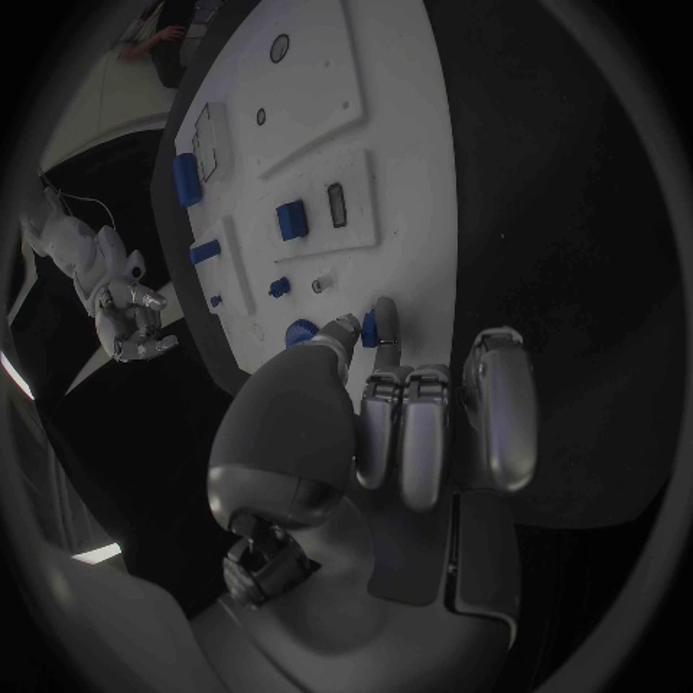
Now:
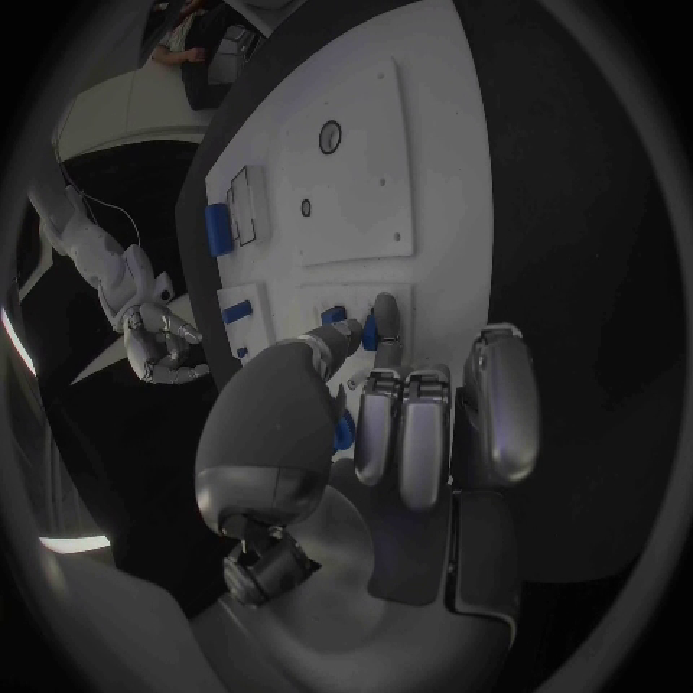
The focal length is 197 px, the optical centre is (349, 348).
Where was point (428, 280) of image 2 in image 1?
[384, 145]
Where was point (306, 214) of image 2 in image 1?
[261, 122]
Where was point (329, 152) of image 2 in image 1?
[279, 60]
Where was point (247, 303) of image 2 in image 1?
[216, 243]
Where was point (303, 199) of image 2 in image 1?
[258, 110]
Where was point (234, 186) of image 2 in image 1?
[198, 129]
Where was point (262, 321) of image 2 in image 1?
[230, 259]
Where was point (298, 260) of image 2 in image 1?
[256, 172]
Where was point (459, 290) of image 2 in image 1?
[420, 145]
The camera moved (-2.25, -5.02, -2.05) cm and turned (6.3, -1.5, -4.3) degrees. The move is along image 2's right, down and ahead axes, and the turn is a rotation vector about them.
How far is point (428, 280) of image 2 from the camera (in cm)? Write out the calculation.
Match in image 1: (384, 145)
Lens distortion: too large to triangulate
Estimated depth ≈ 12.6 cm
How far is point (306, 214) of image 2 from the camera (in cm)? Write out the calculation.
Match in image 1: (261, 122)
Lens distortion: too large to triangulate
Estimated depth ≈ 15.1 cm
